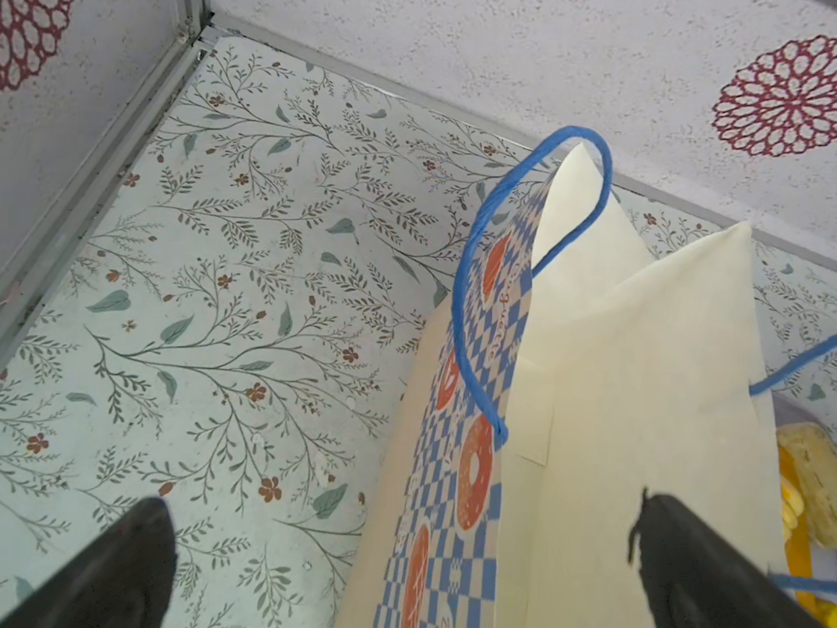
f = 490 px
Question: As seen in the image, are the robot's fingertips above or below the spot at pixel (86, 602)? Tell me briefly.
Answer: The robot's fingertips appear above the spot at pixel (86, 602) in the image.

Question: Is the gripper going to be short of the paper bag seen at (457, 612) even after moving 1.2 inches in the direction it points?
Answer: Yes

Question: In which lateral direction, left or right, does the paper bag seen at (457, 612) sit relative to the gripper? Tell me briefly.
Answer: Relative to the gripper, the paper bag seen at (457, 612) is on the right.

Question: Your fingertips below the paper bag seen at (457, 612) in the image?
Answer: No.

